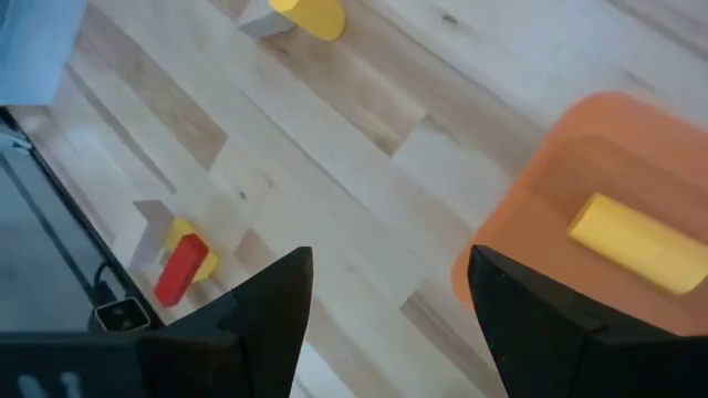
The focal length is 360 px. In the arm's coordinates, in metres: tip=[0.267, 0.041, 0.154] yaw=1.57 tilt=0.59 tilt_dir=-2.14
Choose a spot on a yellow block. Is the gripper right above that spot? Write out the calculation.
Yellow block: at (308, 20)
Spot straight below the gripper: (488, 216)
Gap right in the image ≈ -0.118 m
Gap up in the image ≈ 0.140 m
Image right, in the arm's axes = (cos(yaw), sin(yaw)) = (cos(1.57), sin(1.57)) = (0.001, 1.000)
Image up, in the arm's axes = (-sin(yaw), cos(yaw)) = (-1.000, 0.001)
Move = gap right * image right + gap up * image up = -0.118 * (0.001, 1.000) + 0.140 * (-1.000, 0.001) = (-0.140, -0.118) m
Target = tip + move = (0.267, 0.041) + (-0.140, -0.118) = (0.127, -0.077) m
Distance to move = sqrt((-0.140)^2 + (-0.118)^2) = 0.183 m
Lined up (within 0.02 m)? 0.183 >= 0.02, so no
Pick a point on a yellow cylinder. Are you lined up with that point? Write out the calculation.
Yellow cylinder: at (625, 236)
Spot straight below the gripper: (488, 216)
Gap right in the image ≈ 0.076 m
Gap up in the image ≈ -0.005 m
Image right, in the arm's axes = (cos(yaw), sin(yaw)) = (cos(1.57), sin(1.57)) = (0.001, 1.000)
Image up, in the arm's axes = (-sin(yaw), cos(yaw)) = (-1.000, 0.001)
Move = gap right * image right + gap up * image up = 0.076 * (0.001, 1.000) + (-0.005) * (-1.000, 0.001) = (0.005, 0.076) m
Target = tip + move = (0.267, 0.041) + (0.005, 0.076) = (0.272, 0.117) m
Distance to move = sqrt(0.005^2 + 0.076^2) = 0.076 m
Lined up (within 0.02 m)? 0.076 >= 0.02, so no
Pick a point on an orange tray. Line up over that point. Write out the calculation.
Orange tray: at (621, 150)
Spot straight below the gripper: (488, 216)
Gap right in the image ≈ 0.075 m
Gap up in the image ≈ 0.044 m
Image right, in the arm's axes = (cos(yaw), sin(yaw)) = (cos(1.57), sin(1.57)) = (0.001, 1.000)
Image up, in the arm's axes = (-sin(yaw), cos(yaw)) = (-1.000, 0.001)
Move = gap right * image right + gap up * image up = 0.075 * (0.001, 1.000) + 0.044 * (-1.000, 0.001) = (-0.044, 0.075) m
Target = tip + move = (0.267, 0.041) + (-0.044, 0.075) = (0.223, 0.116) m
Distance to move = sqrt((-0.044)^2 + 0.075^2) = 0.087 m
Lined up before moving (within 0.02 m)? 0.087 >= 0.02, so no
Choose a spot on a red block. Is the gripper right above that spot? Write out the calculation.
Red block: at (190, 252)
Spot straight below the gripper: (488, 216)
Gap right in the image ≈ -0.246 m
Gap up in the image ≈ -0.041 m
Image right, in the arm's axes = (cos(yaw), sin(yaw)) = (cos(1.57), sin(1.57)) = (0.001, 1.000)
Image up, in the arm's axes = (-sin(yaw), cos(yaw)) = (-1.000, 0.001)
Move = gap right * image right + gap up * image up = -0.246 * (0.001, 1.000) + (-0.041) * (-1.000, 0.001) = (0.041, -0.246) m
Target = tip + move = (0.267, 0.041) + (0.041, -0.246) = (0.308, -0.205) m
Distance to move = sqrt(0.041^2 + (-0.246)^2) = 0.249 m
Lined up (within 0.02 m)? 0.249 >= 0.02, so no
